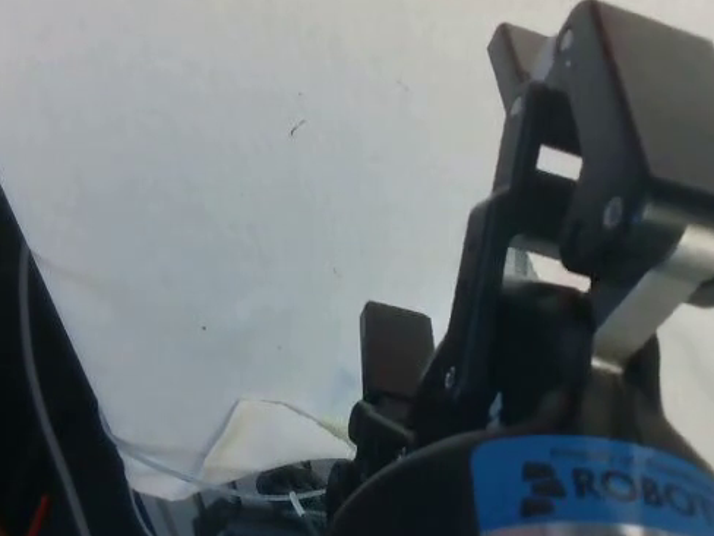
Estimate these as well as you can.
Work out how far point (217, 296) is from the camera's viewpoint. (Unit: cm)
71.3 cm
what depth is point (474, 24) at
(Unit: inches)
21.8 in
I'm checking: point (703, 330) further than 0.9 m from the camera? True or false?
false
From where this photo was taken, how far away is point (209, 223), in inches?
26.2 in
